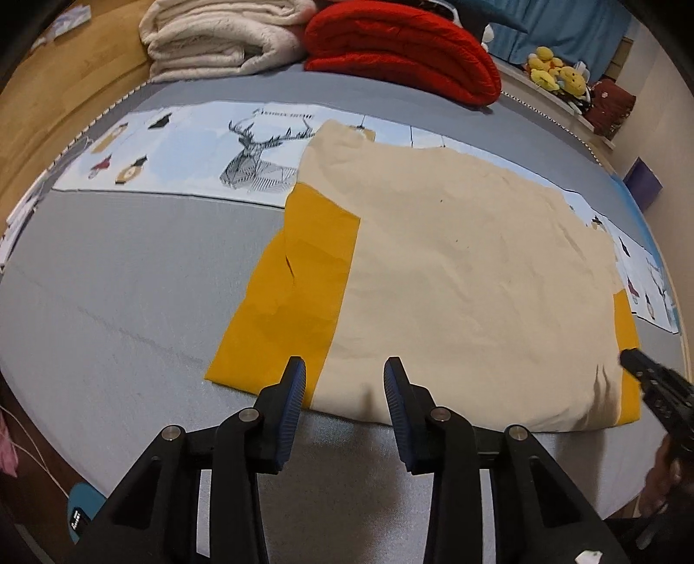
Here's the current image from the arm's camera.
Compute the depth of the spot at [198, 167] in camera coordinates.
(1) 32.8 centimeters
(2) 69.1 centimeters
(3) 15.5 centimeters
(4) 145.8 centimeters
(1)
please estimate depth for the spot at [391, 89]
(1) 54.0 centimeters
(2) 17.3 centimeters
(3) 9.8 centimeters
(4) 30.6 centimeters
(1)
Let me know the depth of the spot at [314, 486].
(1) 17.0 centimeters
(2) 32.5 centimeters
(1)
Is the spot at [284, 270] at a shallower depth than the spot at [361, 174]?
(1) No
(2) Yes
(2)
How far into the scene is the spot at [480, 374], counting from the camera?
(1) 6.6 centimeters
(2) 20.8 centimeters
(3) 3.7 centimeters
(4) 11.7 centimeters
(2)
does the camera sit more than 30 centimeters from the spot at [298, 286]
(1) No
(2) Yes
(1)
